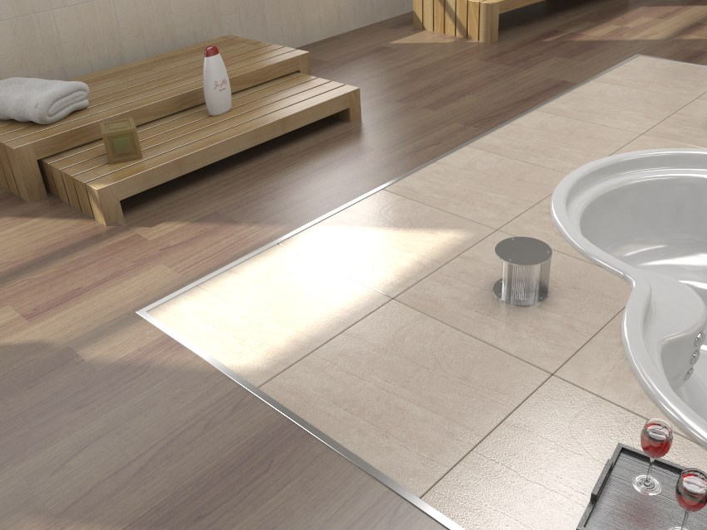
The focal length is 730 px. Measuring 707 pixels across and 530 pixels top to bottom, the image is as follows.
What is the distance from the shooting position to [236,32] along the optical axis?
4.01 meters

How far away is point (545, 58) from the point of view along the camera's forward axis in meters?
3.88

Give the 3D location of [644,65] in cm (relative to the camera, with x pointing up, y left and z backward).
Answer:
(100, -146, -368)

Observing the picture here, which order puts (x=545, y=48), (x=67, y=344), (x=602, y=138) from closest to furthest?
1. (x=67, y=344)
2. (x=602, y=138)
3. (x=545, y=48)

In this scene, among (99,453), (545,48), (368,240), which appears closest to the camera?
(99,453)

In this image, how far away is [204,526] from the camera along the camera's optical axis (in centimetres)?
142

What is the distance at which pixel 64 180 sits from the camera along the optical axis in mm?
2617

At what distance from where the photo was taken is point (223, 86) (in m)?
2.97

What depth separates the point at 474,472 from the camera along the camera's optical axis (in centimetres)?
150

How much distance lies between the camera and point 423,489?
1.47m

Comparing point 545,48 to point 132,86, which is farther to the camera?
point 545,48

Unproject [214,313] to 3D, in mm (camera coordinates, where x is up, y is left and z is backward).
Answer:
(-134, 386, -2031)

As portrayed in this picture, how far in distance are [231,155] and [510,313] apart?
1.35 m

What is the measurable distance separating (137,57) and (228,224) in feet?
5.26

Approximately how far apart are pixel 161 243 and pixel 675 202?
188 centimetres

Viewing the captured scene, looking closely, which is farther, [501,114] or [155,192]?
[501,114]

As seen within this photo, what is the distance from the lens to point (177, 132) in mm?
2861

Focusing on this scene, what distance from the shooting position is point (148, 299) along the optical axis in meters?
2.11

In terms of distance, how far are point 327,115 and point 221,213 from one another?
2.64 feet

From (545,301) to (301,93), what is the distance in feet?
5.39

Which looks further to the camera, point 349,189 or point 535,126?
point 535,126

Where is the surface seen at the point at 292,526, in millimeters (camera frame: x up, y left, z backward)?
(-498, 116, -1409)

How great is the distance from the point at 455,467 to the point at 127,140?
172cm
